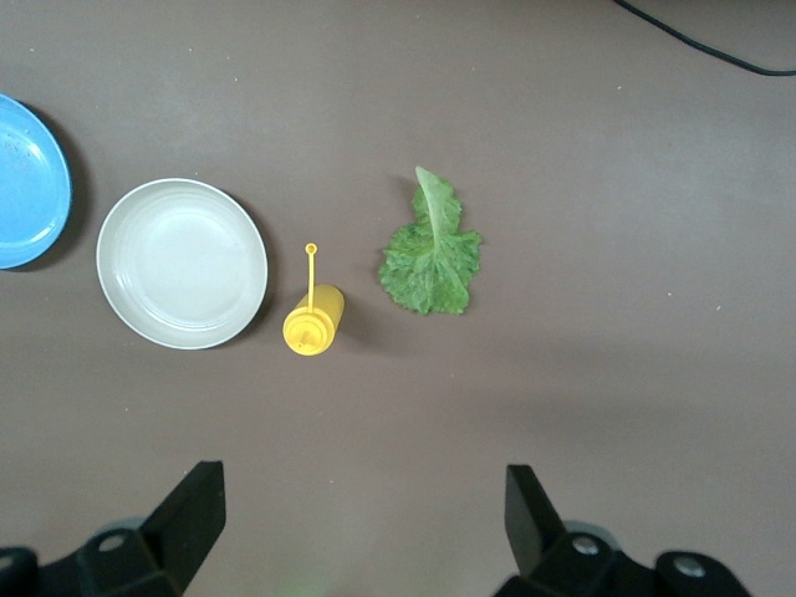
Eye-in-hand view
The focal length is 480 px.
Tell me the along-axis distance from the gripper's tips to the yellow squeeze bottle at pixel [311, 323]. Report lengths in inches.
10.9 in along the approach axis.
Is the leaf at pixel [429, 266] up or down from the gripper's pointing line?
You'd move up.
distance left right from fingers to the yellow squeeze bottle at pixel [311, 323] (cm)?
6.8 cm to the left, approximately.
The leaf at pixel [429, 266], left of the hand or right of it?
Right, that's it.
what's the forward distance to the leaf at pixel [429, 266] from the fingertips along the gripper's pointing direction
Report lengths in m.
Approximately 0.403 m.
